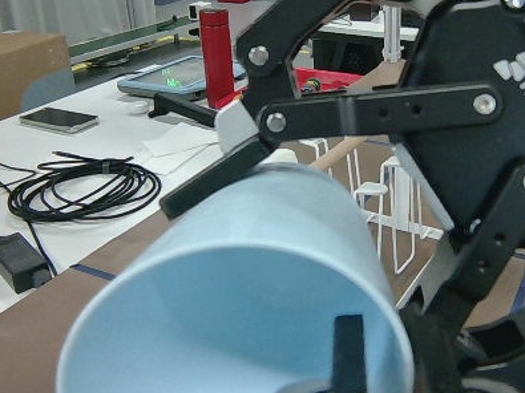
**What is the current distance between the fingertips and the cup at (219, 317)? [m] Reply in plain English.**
The Euclidean distance from the gripper fingertips to the cup at (219, 317) is 0.065 metres.

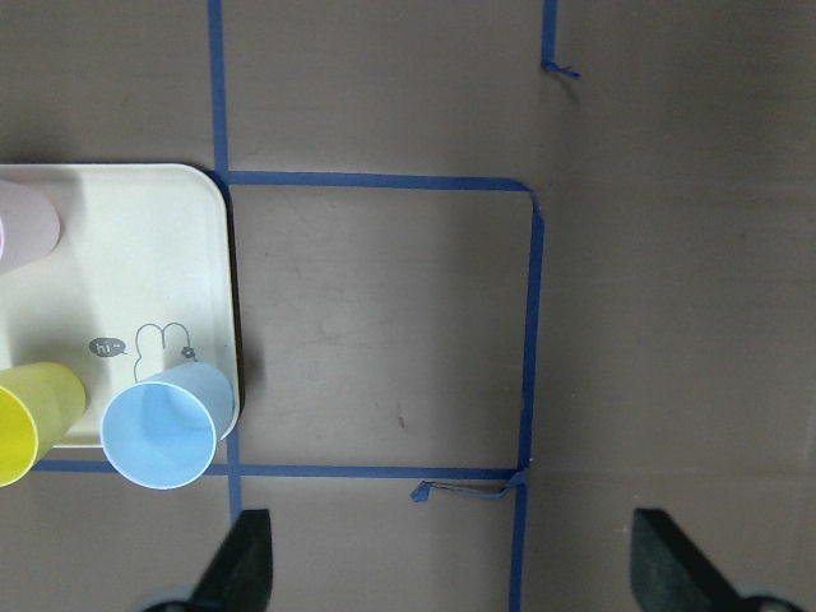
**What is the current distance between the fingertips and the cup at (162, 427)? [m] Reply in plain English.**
The Euclidean distance from the gripper fingertips to the cup at (162, 427) is 0.354 metres.

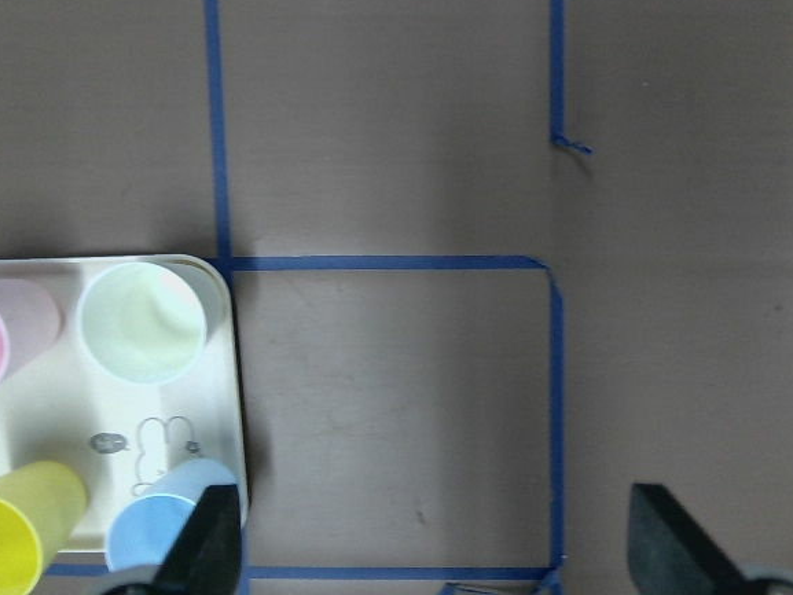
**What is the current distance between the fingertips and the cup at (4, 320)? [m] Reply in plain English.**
The Euclidean distance from the gripper fingertips to the cup at (4, 320) is 0.333 metres.

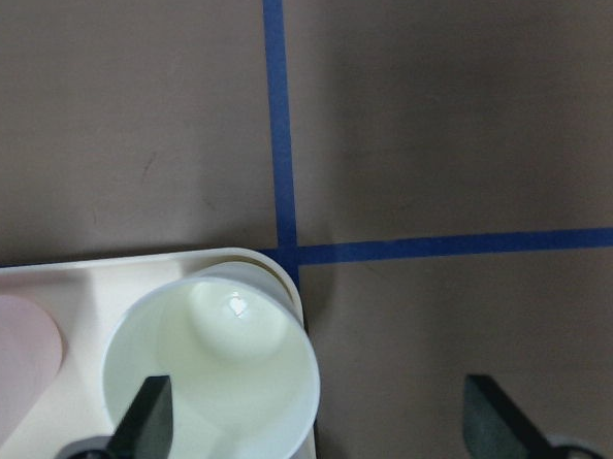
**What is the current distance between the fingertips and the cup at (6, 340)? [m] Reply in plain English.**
The Euclidean distance from the gripper fingertips to the cup at (6, 340) is 0.139 metres.

